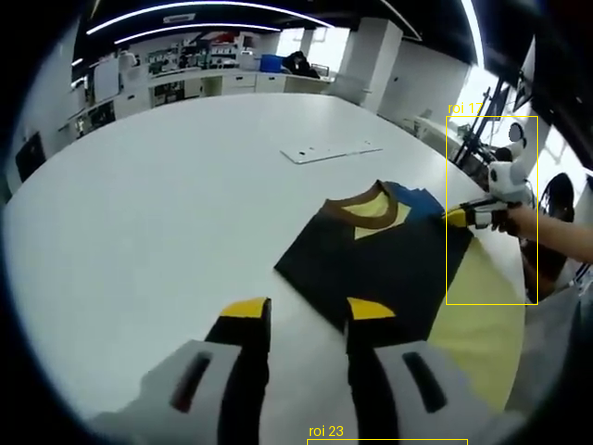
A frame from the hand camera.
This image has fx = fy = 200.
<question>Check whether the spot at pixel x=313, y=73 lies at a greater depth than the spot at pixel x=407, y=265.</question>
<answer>Yep</answer>
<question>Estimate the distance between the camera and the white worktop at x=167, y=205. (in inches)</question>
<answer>7.9 in</answer>
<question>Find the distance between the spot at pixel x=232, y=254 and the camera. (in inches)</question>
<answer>7.0 in</answer>
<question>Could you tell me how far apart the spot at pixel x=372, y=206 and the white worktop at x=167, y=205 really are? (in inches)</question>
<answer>11.1 in</answer>
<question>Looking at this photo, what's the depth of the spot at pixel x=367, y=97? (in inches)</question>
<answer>135.5 in</answer>
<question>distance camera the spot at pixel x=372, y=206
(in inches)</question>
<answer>10.7 in</answer>
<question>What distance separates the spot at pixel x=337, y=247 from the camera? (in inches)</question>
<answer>8.0 in</answer>
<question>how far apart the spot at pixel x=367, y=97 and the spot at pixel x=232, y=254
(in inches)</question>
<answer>172.7 in</answer>
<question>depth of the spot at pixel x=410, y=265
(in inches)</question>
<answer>8.1 in</answer>
